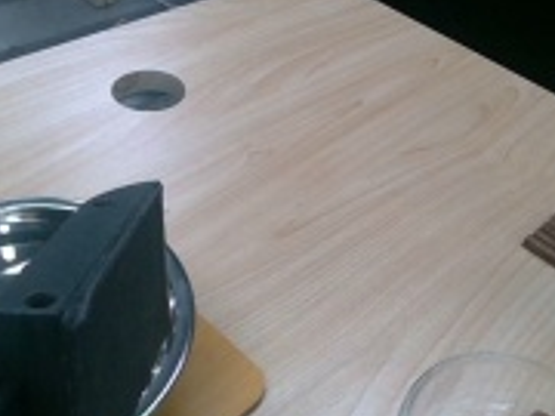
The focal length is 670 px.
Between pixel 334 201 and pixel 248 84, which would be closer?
pixel 334 201

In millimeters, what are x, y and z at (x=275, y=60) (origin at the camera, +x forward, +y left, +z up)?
(507, 1, 113)

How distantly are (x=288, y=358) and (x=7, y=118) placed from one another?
9.51 inches

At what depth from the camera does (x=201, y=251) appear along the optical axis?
0.36 meters

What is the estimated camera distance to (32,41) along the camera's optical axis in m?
1.56

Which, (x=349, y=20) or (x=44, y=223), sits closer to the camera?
(x=44, y=223)

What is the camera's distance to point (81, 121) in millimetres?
430

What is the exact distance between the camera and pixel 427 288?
35.4cm

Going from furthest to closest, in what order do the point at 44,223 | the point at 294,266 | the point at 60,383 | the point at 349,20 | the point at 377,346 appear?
the point at 349,20 > the point at 294,266 > the point at 377,346 > the point at 44,223 > the point at 60,383

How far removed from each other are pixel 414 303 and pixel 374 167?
0.11m

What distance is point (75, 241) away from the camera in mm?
84

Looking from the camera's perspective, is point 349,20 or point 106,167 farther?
point 349,20

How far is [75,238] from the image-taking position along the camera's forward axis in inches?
3.34

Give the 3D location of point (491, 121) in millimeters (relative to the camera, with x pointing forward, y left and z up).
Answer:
(474, -155, 62)

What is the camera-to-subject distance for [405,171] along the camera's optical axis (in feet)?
1.39

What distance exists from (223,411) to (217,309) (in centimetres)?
5.7

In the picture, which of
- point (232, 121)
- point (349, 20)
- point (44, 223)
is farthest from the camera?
point (349, 20)

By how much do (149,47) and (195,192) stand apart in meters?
0.16

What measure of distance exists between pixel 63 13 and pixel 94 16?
0.08 m

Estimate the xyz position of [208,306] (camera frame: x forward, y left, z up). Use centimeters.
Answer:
(33.3, 3.4, -4.8)

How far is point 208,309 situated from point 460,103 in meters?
0.26

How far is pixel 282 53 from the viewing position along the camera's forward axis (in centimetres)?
51.3

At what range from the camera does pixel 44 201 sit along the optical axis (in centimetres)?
30.5
